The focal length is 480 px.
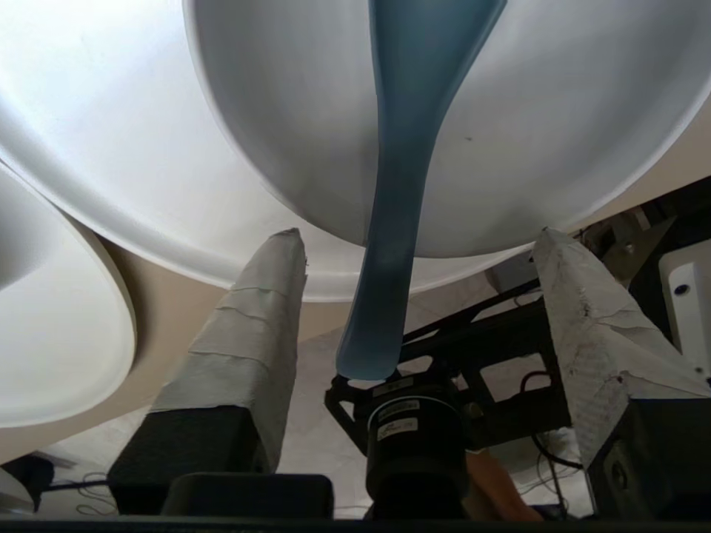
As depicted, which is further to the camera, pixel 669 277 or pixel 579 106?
pixel 669 277

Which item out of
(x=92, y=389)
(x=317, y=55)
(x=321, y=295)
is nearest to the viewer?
(x=317, y=55)

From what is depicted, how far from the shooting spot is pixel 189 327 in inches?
9.87

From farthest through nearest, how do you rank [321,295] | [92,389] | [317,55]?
[92,389] > [321,295] > [317,55]

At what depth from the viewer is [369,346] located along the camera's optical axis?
0.423 feet

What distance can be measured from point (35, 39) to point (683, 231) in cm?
33.9

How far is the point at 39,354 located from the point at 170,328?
0.226ft

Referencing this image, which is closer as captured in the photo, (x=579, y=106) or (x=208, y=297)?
(x=579, y=106)

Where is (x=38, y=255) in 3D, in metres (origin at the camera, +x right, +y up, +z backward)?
(-0.132, 0.005, -0.205)

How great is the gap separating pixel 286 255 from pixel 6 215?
0.141m

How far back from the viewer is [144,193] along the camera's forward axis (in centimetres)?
18.4

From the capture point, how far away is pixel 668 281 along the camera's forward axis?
0.924ft

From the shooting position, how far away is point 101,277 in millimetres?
211

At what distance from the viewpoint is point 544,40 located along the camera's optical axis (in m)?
0.144

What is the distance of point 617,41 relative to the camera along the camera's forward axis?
135 millimetres

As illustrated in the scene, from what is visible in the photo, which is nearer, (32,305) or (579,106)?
(579,106)

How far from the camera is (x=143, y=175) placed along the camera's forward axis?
179mm

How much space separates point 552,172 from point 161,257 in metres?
0.148

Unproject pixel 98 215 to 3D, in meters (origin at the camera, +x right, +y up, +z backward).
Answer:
(-0.095, 0.019, -0.183)

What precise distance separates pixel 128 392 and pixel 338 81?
0.230m

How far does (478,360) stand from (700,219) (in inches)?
7.58

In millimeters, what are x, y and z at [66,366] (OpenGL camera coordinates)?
(-152, -52, -258)

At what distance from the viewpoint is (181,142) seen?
17.2 cm
